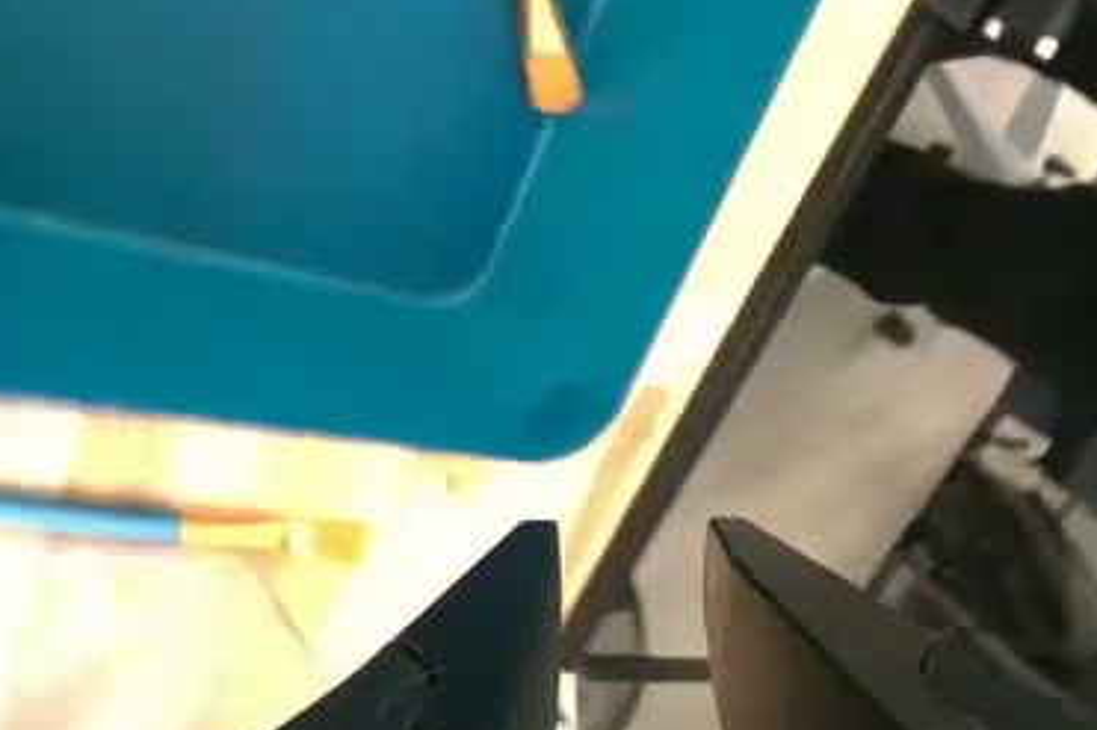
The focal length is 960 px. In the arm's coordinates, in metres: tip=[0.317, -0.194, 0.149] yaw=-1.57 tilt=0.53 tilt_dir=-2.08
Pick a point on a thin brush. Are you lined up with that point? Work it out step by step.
Thin brush: pixel (551, 69)
Going straight down, the gripper lands at: (286, 133)
Error right in the picture ≈ 0.067 m
Error up in the picture ≈ 0.008 m
Picture right, in the arm's axes = (cos(yaw), sin(yaw)) = (cos(-1.57), sin(-1.57)) = (0.001, -1.000)
Picture up, in the arm's axes = (-sin(yaw), cos(yaw)) = (1.000, 0.001)
Move = error right × picture right + error up × picture up = 0.067 × (0.001, -1.000) + 0.008 × (1.000, 0.001) = (0.008, -0.067) m
New position = tip + move = (0.317, -0.194) + (0.008, -0.067) = (0.325, -0.261) m
Distance to move = √(0.008² + (-0.067)²) = 0.067 m
Lined up (within 0.02 m)? 0.067 ≥ 0.02, so no
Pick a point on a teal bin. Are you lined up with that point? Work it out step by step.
Teal bin: pixel (72, 131)
Going straight down, the gripper lands at: (286, 133)
Error right in the picture ≈ -0.045 m
Error up in the picture ≈ 0.008 m
Picture right, in the arm's axes = (cos(yaw), sin(yaw)) = (cos(-1.57), sin(-1.57)) = (0.001, -1.000)
Picture up, in the arm's axes = (-sin(yaw), cos(yaw)) = (1.000, 0.001)
Move = error right × picture right + error up × picture up = -0.045 × (0.001, -1.000) + 0.008 × (1.000, 0.001) = (0.008, 0.045) m
New position = tip + move = (0.317, -0.194) + (0.008, 0.045) = (0.325, -0.149) m
Distance to move = √(0.008² + 0.045²) = 0.046 m
Lined up (within 0.02 m)? 0.046 ≥ 0.02, so no
